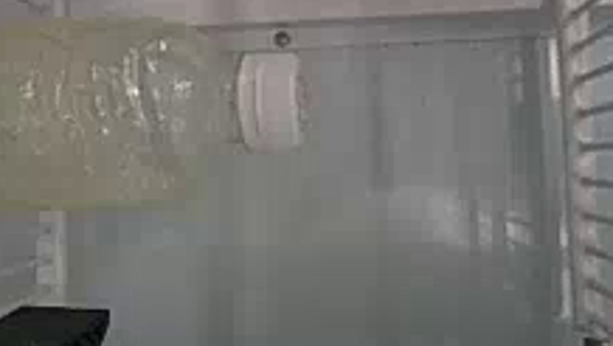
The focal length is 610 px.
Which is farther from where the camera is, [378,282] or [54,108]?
[378,282]

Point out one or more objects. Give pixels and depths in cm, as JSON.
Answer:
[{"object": "bottle", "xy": [66, 113], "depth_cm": 17.9}]

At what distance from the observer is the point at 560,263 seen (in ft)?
1.076

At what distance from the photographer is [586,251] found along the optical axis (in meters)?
0.301

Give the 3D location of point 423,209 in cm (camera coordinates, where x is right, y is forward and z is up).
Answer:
(6.5, 33.7, -2.0)

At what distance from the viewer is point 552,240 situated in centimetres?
32.9

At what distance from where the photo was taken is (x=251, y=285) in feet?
1.132

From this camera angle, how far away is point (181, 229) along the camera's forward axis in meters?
0.352

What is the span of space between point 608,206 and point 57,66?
0.926ft

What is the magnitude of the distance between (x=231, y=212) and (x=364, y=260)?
0.258ft

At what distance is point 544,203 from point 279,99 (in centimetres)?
20.7

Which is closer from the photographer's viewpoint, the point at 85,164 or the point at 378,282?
the point at 85,164

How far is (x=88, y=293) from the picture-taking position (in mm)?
354

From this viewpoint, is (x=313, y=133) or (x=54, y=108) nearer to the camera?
(x=54, y=108)

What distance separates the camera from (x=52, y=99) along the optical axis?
180 mm

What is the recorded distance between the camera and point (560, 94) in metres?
0.306

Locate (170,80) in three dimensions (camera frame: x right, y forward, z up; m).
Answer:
(-0.040, 0.181, 0.028)

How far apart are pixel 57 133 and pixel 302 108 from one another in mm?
72
